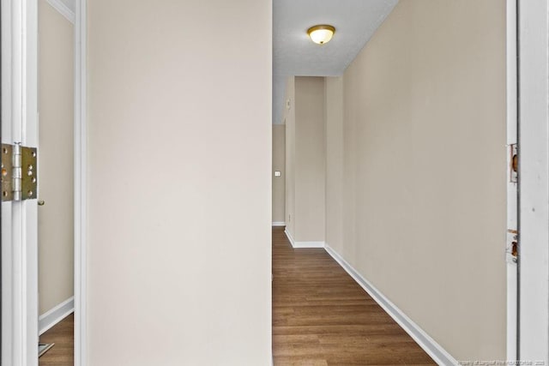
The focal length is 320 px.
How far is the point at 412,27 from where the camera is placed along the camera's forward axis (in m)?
2.25

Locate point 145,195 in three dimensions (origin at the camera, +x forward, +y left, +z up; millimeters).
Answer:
(1445, 579, -54)

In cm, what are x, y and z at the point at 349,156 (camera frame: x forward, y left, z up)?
(389, -90, 32)

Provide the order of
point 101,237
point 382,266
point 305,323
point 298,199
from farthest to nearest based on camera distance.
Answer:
point 298,199 → point 382,266 → point 305,323 → point 101,237

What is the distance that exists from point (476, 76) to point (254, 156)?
1174mm

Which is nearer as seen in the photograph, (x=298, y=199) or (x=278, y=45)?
(x=278, y=45)

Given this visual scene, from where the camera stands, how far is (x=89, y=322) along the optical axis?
56.0 inches

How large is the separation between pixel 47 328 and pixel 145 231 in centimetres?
157

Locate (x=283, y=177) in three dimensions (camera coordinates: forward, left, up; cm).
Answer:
(817, -23, 13)

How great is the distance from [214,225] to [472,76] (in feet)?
4.86

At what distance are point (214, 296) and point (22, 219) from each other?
40.1 inches

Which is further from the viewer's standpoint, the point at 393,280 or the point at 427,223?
the point at 393,280

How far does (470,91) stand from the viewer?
1651 millimetres

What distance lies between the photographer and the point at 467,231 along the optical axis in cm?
167

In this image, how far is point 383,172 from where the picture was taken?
9.28ft

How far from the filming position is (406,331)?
229cm

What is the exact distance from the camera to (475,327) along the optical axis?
5.21 feet

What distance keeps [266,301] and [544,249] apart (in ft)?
3.89

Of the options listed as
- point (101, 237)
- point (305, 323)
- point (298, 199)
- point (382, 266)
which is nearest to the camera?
point (101, 237)

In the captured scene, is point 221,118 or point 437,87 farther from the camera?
point 437,87

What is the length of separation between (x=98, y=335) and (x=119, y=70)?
1176 millimetres

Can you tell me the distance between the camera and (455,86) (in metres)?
1.77

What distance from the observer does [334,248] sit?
4.58 meters
